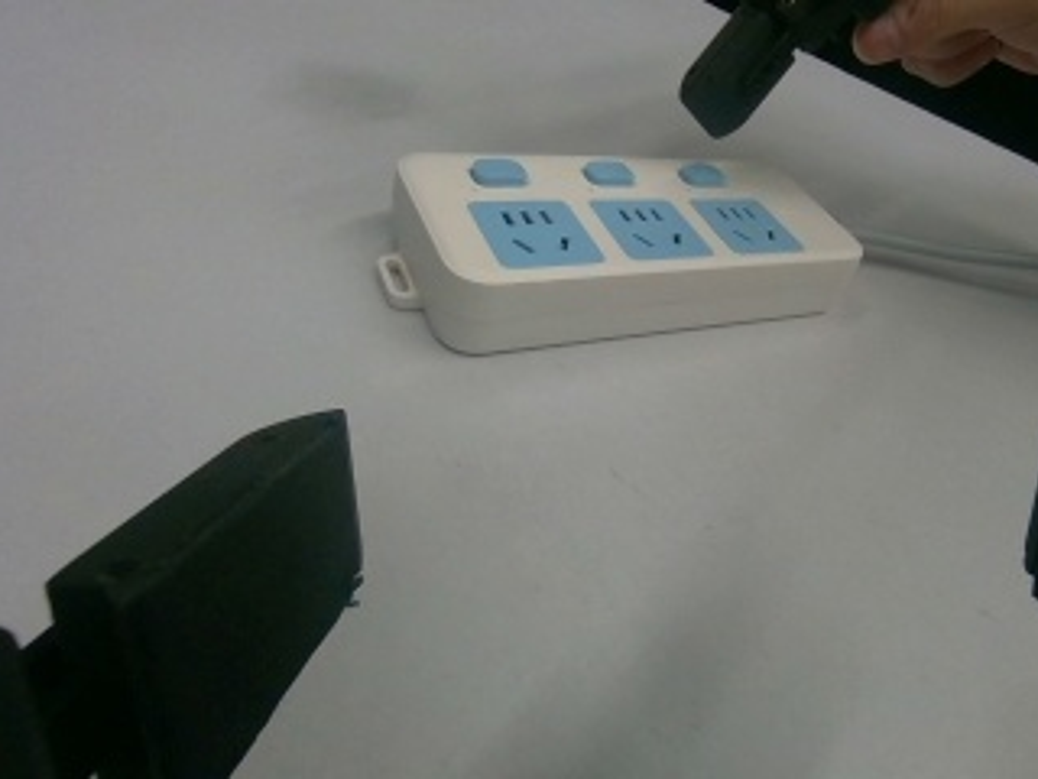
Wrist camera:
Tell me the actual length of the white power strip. Around 165 millimeters
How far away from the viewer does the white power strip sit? Around 214 millimeters
